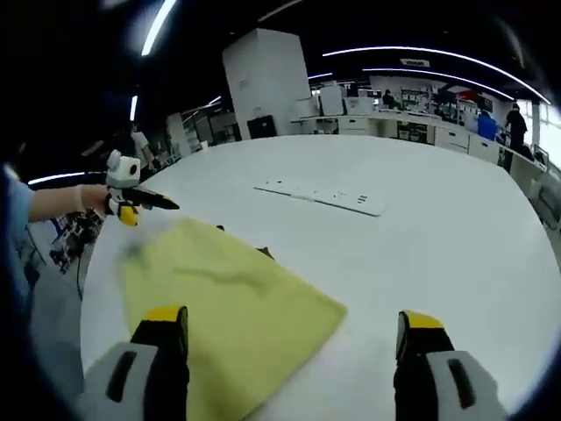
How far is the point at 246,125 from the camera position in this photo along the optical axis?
8.742 feet

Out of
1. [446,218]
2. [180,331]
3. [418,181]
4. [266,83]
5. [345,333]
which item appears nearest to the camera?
[180,331]

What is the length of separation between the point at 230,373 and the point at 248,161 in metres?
0.67

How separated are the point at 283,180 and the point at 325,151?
26.0cm

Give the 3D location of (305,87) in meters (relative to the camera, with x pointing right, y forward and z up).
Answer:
(0.265, 2.508, 2.318)

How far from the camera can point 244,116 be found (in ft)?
8.58

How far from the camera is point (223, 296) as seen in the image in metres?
0.19

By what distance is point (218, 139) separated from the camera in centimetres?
454.4

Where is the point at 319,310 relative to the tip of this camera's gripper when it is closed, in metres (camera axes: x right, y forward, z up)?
(0.016, 0.028, -0.024)

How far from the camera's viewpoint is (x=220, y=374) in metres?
0.12

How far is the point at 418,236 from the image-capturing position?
208 mm

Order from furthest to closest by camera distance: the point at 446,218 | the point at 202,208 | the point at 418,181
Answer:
the point at 202,208 → the point at 418,181 → the point at 446,218

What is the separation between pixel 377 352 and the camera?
11.4 cm

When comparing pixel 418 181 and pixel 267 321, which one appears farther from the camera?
pixel 418 181

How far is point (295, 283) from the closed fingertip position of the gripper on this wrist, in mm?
60

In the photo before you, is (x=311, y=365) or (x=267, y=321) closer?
(x=311, y=365)

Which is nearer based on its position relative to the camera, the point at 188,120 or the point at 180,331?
the point at 180,331

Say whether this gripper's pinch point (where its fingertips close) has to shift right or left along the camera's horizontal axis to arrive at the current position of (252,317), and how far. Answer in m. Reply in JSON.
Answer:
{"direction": "left", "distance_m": 0.047}

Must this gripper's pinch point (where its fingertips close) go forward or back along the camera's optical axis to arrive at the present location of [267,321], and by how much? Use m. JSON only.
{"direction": "forward", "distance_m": 0.028}

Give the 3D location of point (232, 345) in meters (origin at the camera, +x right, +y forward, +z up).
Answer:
(-0.052, 0.138, -0.111)

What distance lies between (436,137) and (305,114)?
1652 millimetres

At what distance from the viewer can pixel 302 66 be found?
7.591ft

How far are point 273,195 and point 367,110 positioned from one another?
206.5 centimetres

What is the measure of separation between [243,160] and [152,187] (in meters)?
0.60

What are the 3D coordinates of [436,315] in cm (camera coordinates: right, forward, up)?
(14.1, 11.9, -8.7)

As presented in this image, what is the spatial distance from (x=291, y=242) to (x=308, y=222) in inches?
1.93

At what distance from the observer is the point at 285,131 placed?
252.6cm
